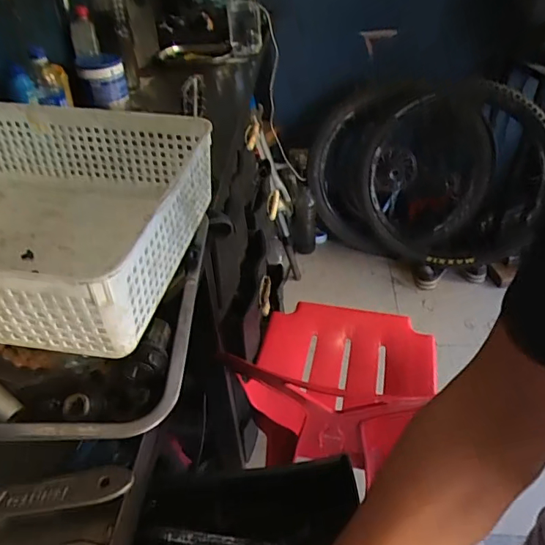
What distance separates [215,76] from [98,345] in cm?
112.1

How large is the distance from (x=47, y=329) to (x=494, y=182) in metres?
1.80

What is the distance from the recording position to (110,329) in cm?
30.3

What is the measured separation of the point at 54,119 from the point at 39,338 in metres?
0.26

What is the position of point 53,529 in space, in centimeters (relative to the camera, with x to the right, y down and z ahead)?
(-17.3, 20.3, 36.4)

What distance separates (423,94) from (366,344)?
0.99 metres

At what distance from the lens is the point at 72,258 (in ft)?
1.34

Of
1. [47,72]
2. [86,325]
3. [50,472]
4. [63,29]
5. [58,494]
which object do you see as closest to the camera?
[86,325]

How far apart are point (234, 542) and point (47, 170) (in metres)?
0.47

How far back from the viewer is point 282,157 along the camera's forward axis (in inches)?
74.57

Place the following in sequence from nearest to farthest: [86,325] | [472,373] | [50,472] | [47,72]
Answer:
[86,325], [472,373], [50,472], [47,72]

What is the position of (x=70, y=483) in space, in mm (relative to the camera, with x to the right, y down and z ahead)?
(-163, 170, 372)

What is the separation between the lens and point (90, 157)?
1.609 feet

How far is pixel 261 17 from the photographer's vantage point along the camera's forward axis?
4.525ft

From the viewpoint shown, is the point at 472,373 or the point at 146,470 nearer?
the point at 472,373

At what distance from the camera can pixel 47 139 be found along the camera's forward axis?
487 mm

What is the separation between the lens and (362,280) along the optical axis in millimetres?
1803

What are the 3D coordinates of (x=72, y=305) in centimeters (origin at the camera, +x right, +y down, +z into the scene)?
(-12.7, 2.1, 29.2)

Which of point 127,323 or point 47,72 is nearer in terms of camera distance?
point 127,323

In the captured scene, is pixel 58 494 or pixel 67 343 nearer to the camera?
pixel 67 343

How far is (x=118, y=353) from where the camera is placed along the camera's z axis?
322 mm

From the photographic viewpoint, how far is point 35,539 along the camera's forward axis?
14.17 inches

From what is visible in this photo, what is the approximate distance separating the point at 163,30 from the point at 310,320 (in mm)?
951
